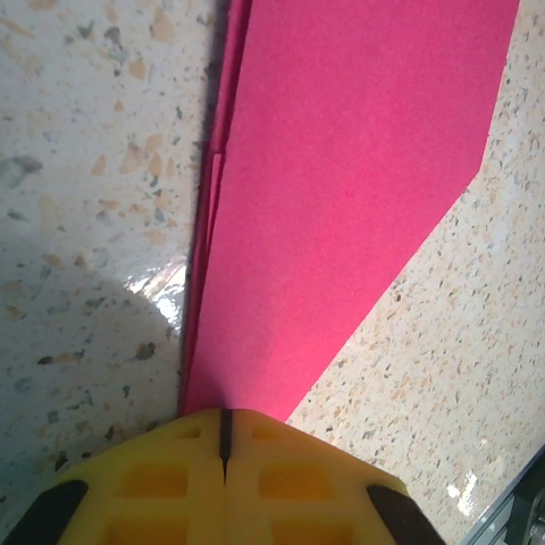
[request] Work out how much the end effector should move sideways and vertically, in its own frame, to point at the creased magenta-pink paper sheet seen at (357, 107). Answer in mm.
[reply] 26 mm right, 62 mm up
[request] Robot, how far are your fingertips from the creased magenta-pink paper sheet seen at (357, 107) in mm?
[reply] about 73 mm
